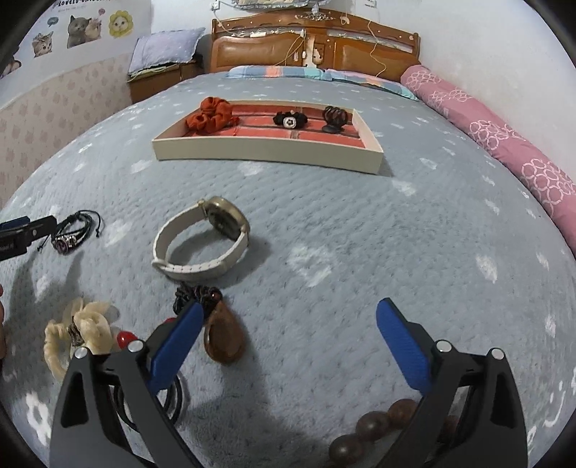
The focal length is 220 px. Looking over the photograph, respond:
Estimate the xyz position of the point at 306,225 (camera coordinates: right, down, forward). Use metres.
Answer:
(0.016, -0.010, 0.200)

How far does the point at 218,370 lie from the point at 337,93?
99.8cm

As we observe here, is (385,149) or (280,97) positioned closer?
(385,149)

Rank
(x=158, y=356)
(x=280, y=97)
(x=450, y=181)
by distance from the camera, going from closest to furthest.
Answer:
(x=158, y=356) < (x=450, y=181) < (x=280, y=97)

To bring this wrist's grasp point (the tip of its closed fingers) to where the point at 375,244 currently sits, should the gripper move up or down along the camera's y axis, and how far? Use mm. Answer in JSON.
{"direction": "up", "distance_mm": 29}

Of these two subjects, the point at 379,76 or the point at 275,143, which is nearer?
the point at 275,143

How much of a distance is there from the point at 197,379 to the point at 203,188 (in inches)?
7.68

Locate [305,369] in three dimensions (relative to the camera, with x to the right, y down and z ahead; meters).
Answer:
(0.010, 0.078, 0.113)

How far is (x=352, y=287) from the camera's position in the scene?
15.6 cm

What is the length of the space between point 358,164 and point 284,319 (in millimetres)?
218

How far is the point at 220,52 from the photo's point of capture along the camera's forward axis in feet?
4.29

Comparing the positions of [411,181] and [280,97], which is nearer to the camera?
[411,181]

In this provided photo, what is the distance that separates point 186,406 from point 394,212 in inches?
9.84

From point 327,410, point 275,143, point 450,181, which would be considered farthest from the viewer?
point 450,181

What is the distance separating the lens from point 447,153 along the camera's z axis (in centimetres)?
38.8

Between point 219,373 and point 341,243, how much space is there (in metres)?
0.14

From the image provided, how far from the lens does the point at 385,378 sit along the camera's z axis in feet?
0.35

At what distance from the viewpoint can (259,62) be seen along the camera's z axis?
52.85 inches

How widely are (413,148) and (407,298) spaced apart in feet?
1.17

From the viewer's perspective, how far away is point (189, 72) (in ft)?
4.30

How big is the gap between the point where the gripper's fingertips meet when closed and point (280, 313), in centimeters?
1.9

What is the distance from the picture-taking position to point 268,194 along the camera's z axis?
228 millimetres

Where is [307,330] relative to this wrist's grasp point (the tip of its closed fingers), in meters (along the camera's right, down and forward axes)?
(0.011, 0.023, 0.003)

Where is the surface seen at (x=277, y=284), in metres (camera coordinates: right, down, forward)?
(-0.008, 0.034, 0.156)

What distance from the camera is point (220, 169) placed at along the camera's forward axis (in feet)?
0.87

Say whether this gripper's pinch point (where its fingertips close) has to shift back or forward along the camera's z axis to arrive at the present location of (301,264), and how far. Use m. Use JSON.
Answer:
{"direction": "forward", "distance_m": 0.040}

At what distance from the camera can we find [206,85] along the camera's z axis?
0.89 metres
